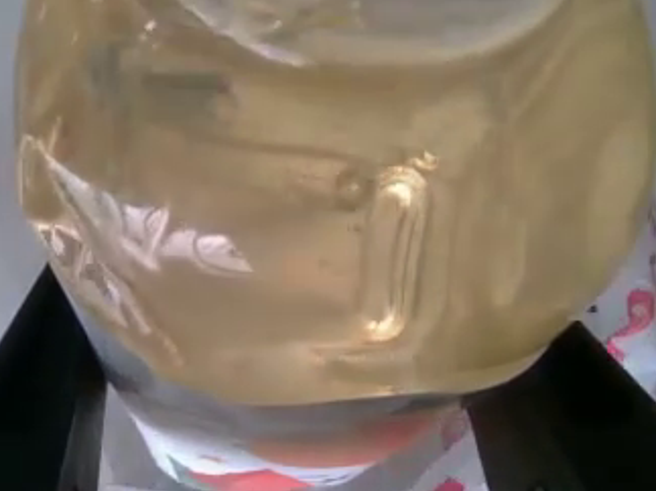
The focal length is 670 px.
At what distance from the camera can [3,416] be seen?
0.245 feet

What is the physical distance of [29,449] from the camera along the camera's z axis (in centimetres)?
7.2

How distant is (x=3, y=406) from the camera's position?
0.076 m

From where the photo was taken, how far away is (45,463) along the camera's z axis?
0.071m

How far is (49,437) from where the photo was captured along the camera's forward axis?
0.074 m

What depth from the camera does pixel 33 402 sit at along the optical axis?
0.077 m
